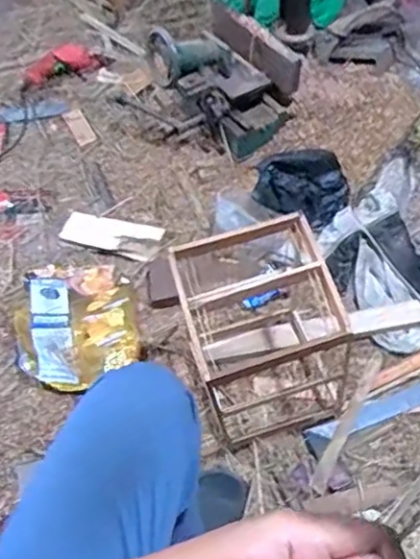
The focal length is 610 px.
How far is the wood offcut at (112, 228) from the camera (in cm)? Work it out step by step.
Endpoints: (64, 224), (160, 241)
Physical size ≈ 21.1 cm
Size in the image = sqrt((160 - 64)^2 + (241 - 224)^2) = 97 px
Depth = focal length * physical size / size in the image = 610 * 21.1 / 97 = 132.7 cm
